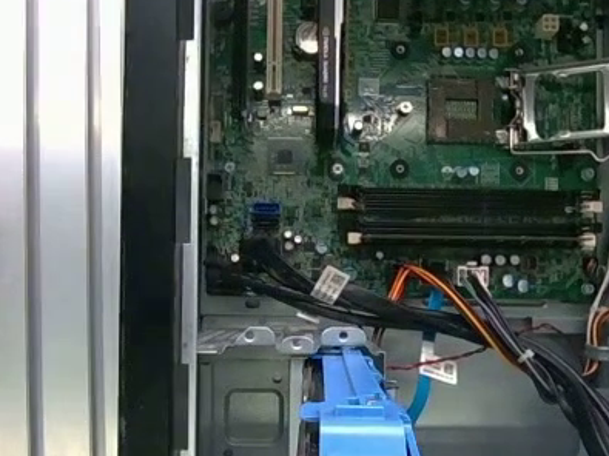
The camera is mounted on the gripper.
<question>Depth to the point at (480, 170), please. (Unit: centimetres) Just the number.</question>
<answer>38.2</answer>
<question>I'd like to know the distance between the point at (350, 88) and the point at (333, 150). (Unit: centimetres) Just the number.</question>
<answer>4.0</answer>
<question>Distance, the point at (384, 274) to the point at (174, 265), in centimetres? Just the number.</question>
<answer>18.0</answer>
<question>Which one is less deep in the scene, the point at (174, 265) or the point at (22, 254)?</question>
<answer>point at (174, 265)</answer>
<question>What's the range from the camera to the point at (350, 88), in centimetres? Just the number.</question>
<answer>38.7</answer>
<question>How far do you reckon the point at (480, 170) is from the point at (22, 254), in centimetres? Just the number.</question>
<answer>29.5</answer>
